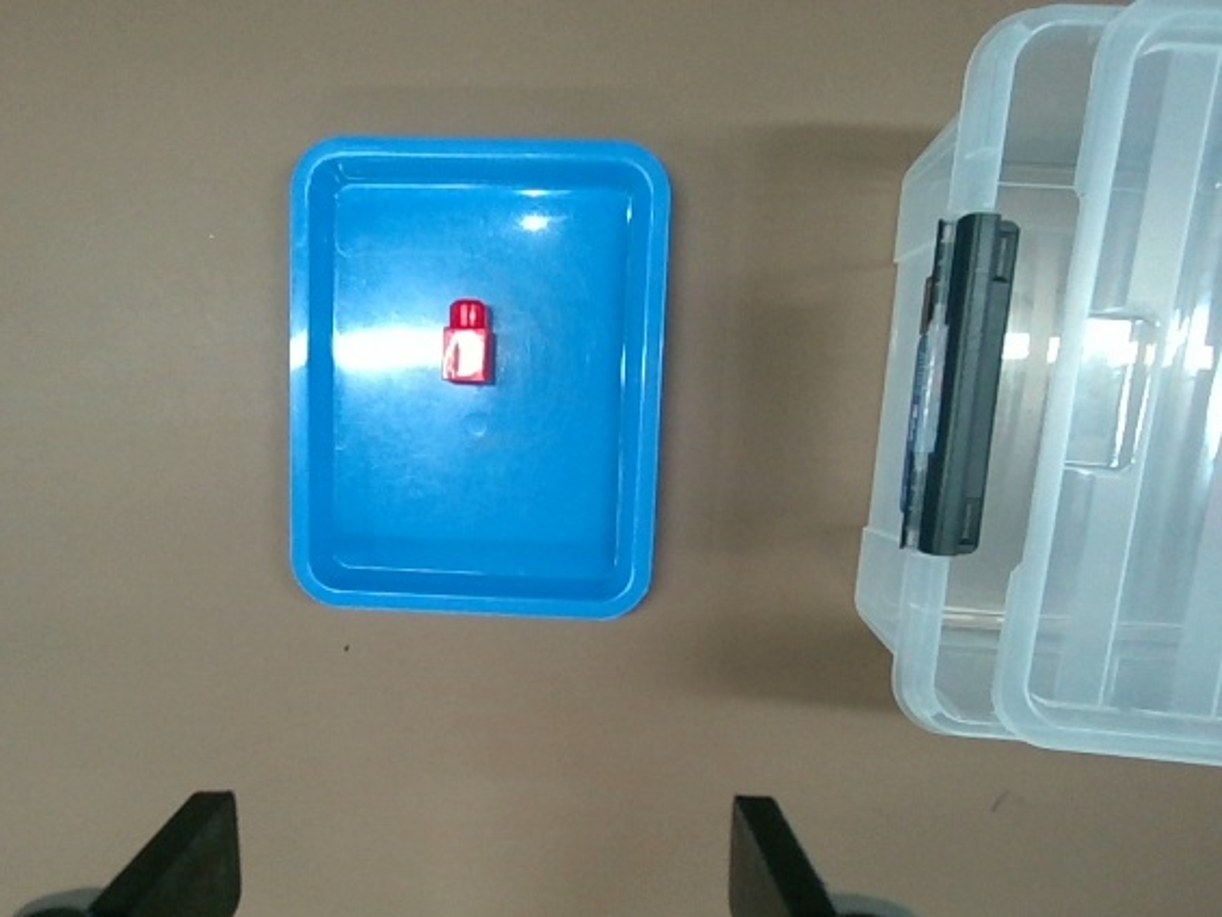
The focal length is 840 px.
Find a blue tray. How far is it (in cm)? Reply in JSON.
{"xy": [446, 496], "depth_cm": 63.3}
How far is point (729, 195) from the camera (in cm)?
59.5
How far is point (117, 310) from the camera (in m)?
0.627
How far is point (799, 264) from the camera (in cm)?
59.9
